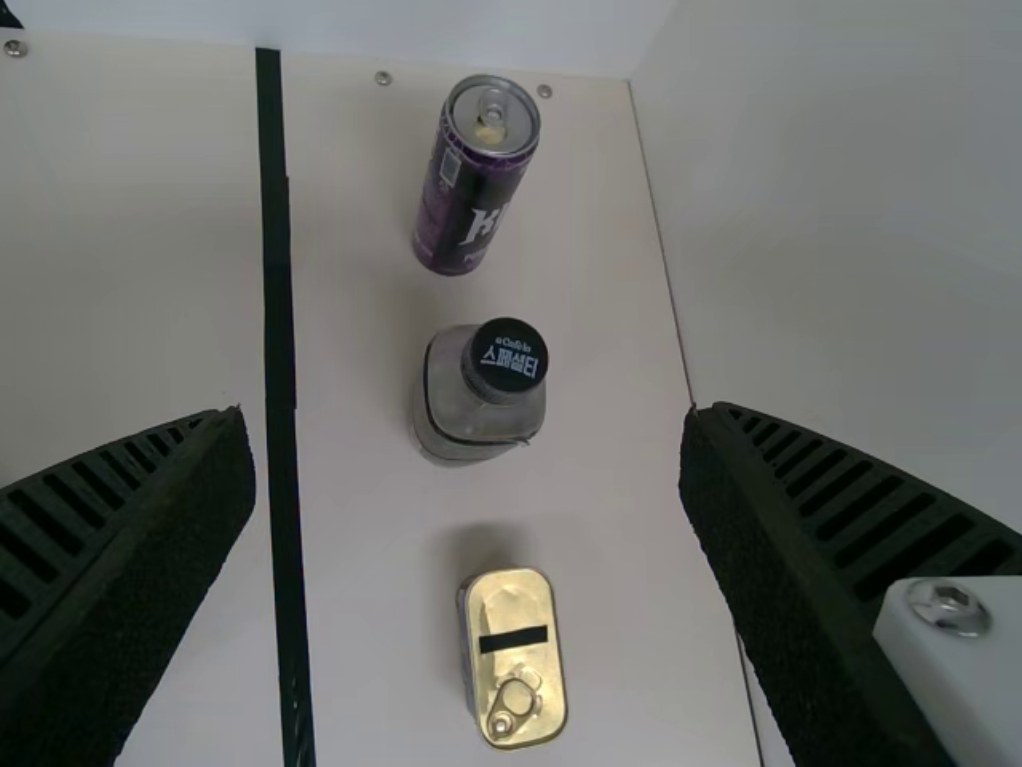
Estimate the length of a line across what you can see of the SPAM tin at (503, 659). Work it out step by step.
Actual size ≈ 5.6 cm
Opposite edges: (467, 664), (559, 652)
Apparent size = √((559 − 467)² + (664 − 652)²) = 93 px
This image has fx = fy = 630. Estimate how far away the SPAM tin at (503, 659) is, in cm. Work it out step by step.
Distance from the camera = focal length × actual size ÷ apparent size = 630 × 5.6 ÷ 93 = 37.9 cm
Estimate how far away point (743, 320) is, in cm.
45.1
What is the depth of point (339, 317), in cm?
44.9
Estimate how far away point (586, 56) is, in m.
0.55
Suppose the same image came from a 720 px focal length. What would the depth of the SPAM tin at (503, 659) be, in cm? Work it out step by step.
Distance from the camera = focal length × actual size ÷ apparent size = 720 × 5.6 ÷ 93 = 43.4 cm
